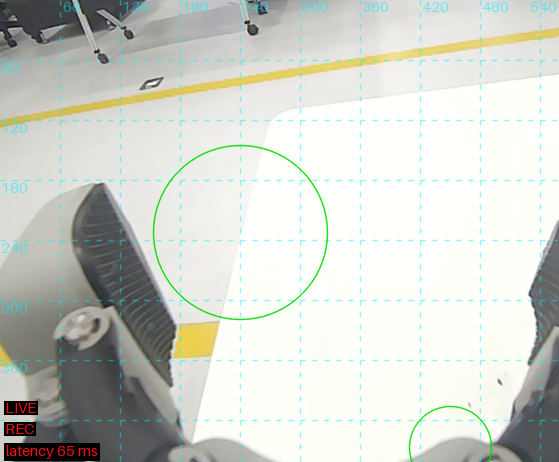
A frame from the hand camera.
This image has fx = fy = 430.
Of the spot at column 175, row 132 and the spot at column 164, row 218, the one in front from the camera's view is the spot at column 164, row 218.
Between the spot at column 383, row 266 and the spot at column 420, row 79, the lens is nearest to the spot at column 383, row 266.
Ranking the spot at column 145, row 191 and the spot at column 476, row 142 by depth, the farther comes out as the spot at column 145, row 191.
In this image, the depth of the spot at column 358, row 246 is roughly 0.37 m.
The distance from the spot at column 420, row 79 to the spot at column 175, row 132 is 1.16 m.
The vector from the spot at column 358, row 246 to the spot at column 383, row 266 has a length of 0.03 m.
